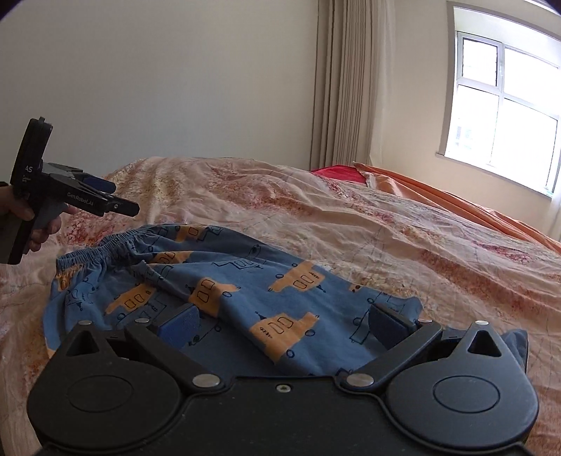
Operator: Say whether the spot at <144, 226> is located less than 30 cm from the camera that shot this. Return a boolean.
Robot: false
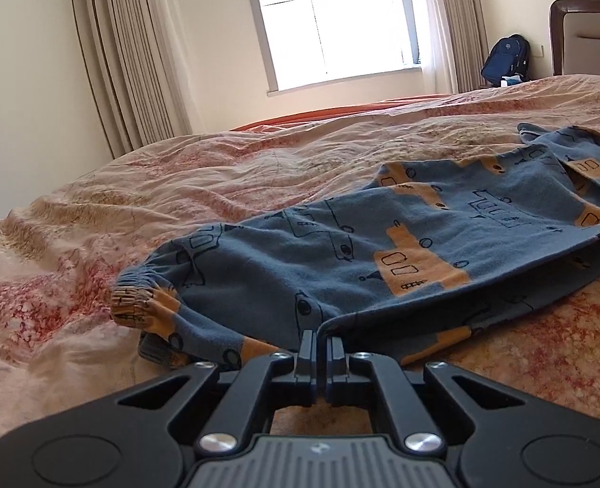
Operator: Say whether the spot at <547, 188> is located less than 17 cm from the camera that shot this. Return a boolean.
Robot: false
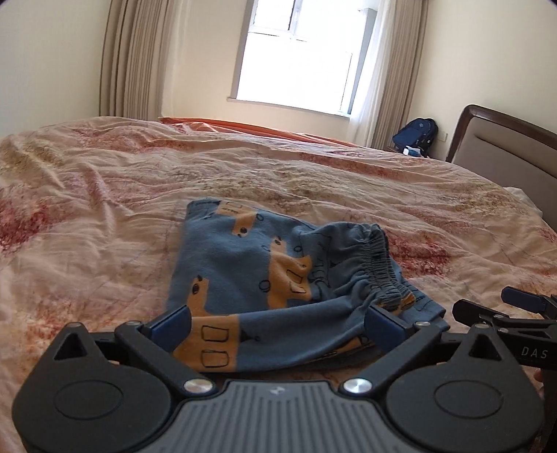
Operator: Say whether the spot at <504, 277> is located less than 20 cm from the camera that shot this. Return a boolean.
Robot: false
